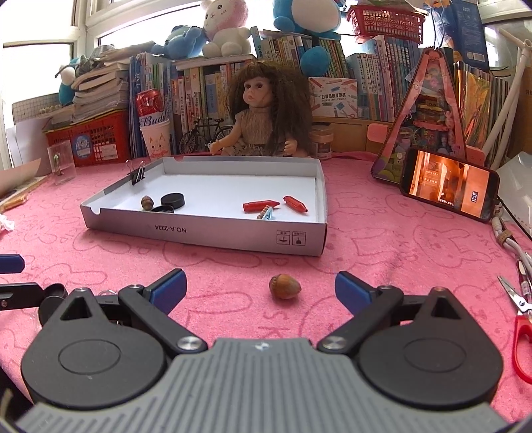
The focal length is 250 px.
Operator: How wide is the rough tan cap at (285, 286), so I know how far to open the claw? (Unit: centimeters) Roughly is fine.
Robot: Approximately 2 cm
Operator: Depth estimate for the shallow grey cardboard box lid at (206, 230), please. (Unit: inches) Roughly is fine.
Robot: Approximately 9 in
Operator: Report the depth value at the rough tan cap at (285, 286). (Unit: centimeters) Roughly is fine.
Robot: Approximately 18 cm
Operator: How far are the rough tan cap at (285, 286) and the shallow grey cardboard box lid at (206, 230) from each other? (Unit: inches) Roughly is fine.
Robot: Approximately 4 in
